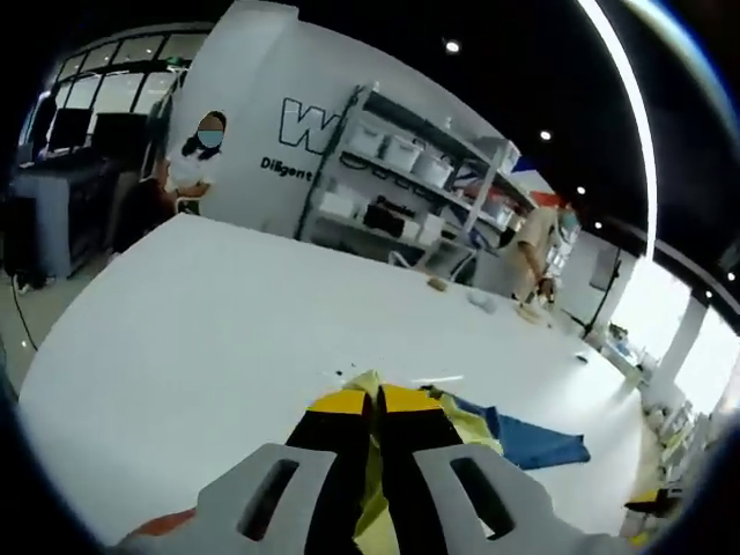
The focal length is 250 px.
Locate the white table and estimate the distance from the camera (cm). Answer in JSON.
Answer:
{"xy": [198, 335], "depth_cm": 28.0}

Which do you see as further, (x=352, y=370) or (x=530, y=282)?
(x=530, y=282)

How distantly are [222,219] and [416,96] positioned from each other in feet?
7.932

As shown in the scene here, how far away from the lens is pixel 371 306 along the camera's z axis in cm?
59.8

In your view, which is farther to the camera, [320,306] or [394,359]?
[320,306]

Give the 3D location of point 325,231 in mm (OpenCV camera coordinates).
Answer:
(-497, -450, 2372)

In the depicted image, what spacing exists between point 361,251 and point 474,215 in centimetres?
125.4

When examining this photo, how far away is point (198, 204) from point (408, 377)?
1.775 metres

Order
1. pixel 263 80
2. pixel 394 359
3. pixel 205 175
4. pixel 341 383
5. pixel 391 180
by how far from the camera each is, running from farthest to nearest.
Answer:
pixel 391 180 → pixel 263 80 → pixel 205 175 → pixel 394 359 → pixel 341 383

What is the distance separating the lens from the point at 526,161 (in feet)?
10.052

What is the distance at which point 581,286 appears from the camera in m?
3.610

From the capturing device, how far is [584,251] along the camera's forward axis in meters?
3.792

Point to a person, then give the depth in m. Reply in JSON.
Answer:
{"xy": [534, 248], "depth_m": 1.288}

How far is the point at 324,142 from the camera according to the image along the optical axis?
210.4 centimetres

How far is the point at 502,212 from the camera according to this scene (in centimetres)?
252.0

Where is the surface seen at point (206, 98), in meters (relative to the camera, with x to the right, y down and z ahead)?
(-1.521, -1.603, 1.351)

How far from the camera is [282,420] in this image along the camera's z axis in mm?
234

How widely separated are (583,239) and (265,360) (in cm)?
595.4

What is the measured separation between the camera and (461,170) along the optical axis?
8.995ft
